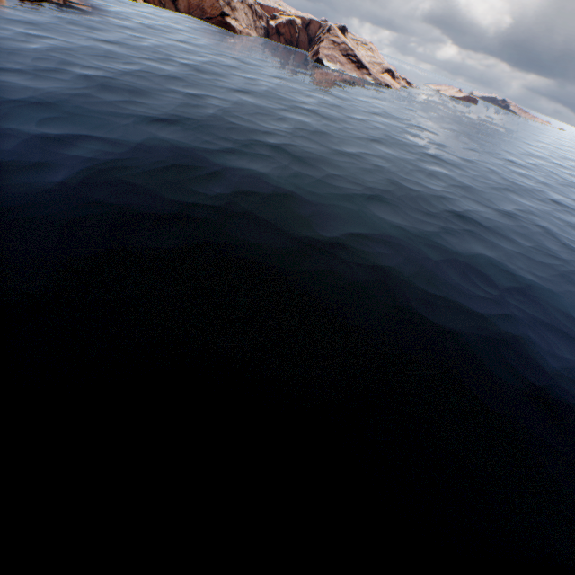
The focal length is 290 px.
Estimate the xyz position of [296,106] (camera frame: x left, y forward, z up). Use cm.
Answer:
(-141, 4306, 2712)

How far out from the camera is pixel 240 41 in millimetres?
79062

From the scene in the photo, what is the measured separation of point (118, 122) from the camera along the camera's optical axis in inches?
910

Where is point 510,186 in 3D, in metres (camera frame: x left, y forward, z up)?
(-33.42, 43.03, 15.13)

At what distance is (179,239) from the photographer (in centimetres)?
1505

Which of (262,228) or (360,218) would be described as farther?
(360,218)

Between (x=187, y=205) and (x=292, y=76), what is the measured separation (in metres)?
59.1

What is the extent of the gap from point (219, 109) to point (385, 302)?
29.5m

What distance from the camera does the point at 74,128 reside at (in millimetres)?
20578

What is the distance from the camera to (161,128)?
80.7 feet

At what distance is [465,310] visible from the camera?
57.0 ft

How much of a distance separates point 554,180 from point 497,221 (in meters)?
42.5

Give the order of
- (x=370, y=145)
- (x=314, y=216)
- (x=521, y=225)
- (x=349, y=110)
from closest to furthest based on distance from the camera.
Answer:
(x=314, y=216) → (x=521, y=225) → (x=370, y=145) → (x=349, y=110)

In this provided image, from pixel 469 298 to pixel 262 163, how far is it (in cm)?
1902

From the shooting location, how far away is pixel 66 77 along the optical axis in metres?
26.9

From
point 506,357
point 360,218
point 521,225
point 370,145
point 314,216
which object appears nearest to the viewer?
point 506,357

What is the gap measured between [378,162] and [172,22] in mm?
72903

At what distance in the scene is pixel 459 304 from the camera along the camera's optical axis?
17.7 m

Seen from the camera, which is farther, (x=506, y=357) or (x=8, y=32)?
(x=8, y=32)

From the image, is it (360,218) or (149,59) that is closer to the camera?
(360,218)

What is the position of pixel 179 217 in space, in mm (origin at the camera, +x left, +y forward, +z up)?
(6160, 16359, 3962)

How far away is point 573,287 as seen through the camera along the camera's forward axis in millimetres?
23766

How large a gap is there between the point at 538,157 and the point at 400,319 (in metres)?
88.5
